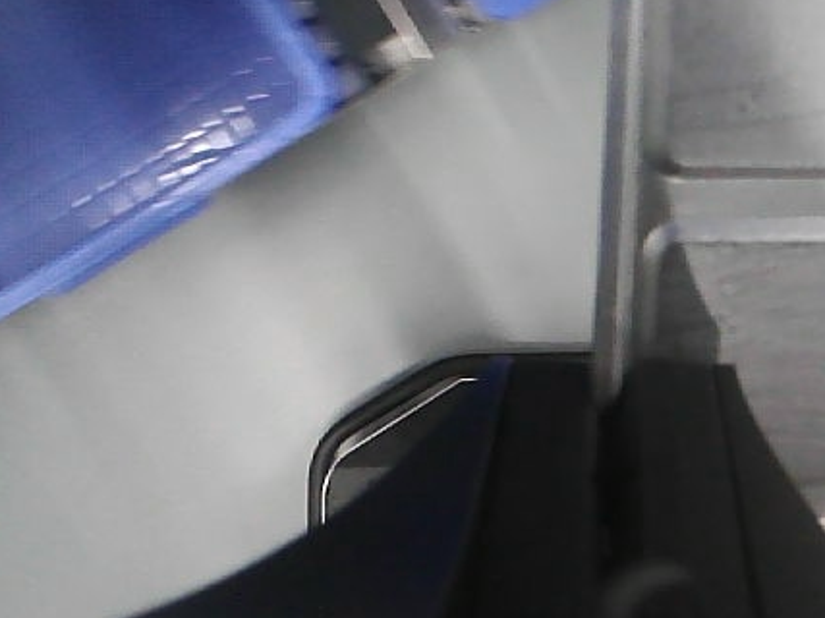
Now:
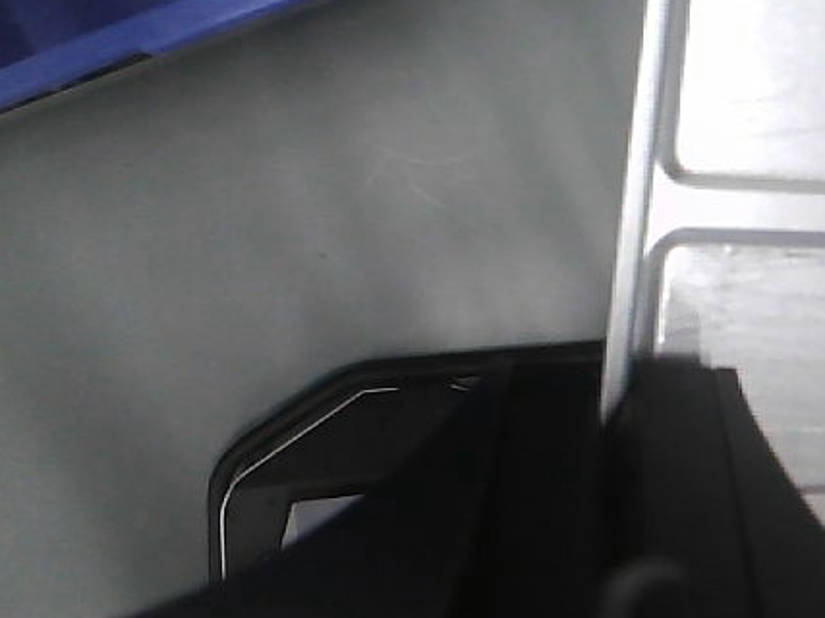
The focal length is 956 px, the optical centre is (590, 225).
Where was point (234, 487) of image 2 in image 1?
[333, 468]
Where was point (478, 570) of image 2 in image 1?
on the gripper
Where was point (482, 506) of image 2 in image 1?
on the gripper
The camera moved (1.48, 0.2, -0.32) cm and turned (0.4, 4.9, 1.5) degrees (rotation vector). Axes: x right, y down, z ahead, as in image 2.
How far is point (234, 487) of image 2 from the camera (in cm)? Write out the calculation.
Match in image 1: (333, 468)
Lens distortion: small
Without the rotation = (333, 468) rotated by (-0.4, -4.9, -1.5) degrees = (249, 490)
Parallax in x = 249 - 234 = 15 px
Pixels from centre = 249 - 590 = -341 px
Depth = (focal length * move right - pixels from centre * move ahead) / parallax = (956 * 1.48 - (-341) * (-0.32)) / 15 = (1414.88 - 109.12) / 15 = 1305.76 / 15 = 87.1 cm
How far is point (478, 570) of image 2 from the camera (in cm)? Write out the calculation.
Match in image 1: it moves with the camera, so can't triangulate
Depth: about 8.0 cm
